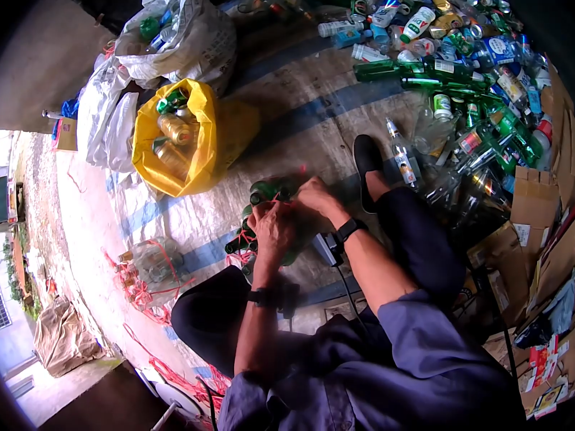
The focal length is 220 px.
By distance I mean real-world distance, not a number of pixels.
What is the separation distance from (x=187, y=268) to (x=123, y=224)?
46.6 cm

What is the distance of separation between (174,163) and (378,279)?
2.022ft

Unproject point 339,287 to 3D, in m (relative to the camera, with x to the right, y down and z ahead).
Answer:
(0.185, 0.257, 0.749)

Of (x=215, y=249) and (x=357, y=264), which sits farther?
(x=215, y=249)

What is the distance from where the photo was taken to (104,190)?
96.8 cm

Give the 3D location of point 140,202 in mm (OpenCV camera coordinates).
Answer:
(-728, -62, 921)

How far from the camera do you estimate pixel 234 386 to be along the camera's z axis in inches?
11.15

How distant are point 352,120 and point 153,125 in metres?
0.700

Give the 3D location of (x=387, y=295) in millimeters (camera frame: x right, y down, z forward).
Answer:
(145, 117, 287)

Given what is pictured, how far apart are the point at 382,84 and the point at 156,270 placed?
3.608 ft

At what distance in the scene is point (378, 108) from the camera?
669 mm

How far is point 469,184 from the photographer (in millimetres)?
566

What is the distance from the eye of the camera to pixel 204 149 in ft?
1.831

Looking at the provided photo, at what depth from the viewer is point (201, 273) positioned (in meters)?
0.852

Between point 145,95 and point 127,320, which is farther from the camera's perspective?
point 127,320

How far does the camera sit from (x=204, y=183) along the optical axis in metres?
0.579

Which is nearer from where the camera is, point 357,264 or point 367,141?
point 357,264

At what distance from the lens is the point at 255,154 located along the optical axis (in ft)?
2.519

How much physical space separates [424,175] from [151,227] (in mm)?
1137

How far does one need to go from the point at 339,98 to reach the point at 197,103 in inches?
18.80

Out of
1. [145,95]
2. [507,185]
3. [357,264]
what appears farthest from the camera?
[145,95]

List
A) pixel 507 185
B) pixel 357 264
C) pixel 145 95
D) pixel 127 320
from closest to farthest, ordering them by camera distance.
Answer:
pixel 357 264, pixel 507 185, pixel 145 95, pixel 127 320

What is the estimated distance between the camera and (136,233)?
915mm
